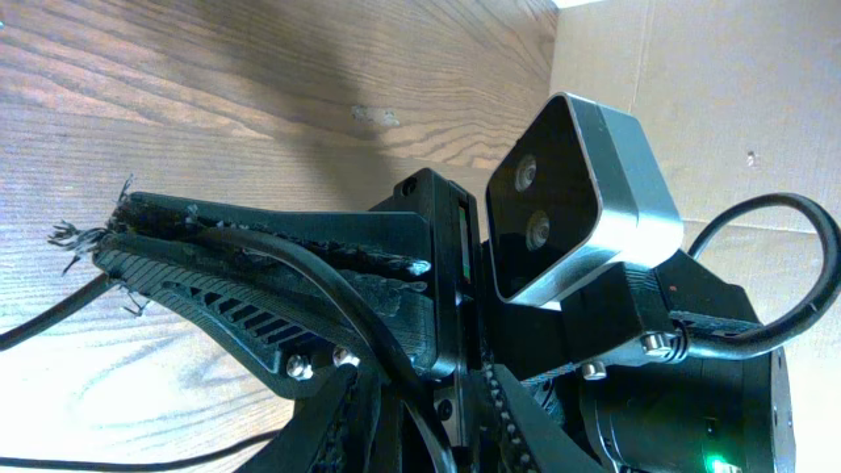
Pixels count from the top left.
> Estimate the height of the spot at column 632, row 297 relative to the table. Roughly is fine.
roughly 36 cm
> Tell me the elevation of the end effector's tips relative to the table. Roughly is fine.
roughly 33 cm
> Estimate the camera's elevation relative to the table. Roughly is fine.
roughly 38 cm
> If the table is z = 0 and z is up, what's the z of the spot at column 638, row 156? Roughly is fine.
roughly 36 cm
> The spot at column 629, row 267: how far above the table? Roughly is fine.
roughly 36 cm
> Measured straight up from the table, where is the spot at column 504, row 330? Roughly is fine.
roughly 33 cm
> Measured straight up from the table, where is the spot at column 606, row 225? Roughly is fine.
roughly 36 cm
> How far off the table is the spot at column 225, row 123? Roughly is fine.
roughly 0 cm
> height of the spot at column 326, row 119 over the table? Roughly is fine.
roughly 0 cm
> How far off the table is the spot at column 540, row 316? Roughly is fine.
roughly 34 cm
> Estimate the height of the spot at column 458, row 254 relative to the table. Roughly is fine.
roughly 31 cm
